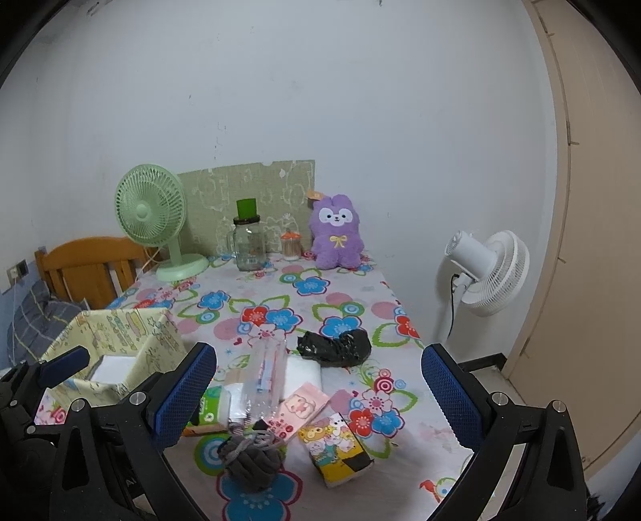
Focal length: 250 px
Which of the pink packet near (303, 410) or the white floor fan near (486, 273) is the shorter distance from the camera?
The pink packet
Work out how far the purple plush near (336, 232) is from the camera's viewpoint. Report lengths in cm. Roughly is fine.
About 63 cm
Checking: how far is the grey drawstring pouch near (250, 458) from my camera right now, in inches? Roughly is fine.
About 7 in
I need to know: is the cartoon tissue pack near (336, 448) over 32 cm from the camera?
No
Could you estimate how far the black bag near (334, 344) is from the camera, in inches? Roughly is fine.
About 13 in
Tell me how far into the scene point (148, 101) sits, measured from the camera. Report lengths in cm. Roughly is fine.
About 52 cm
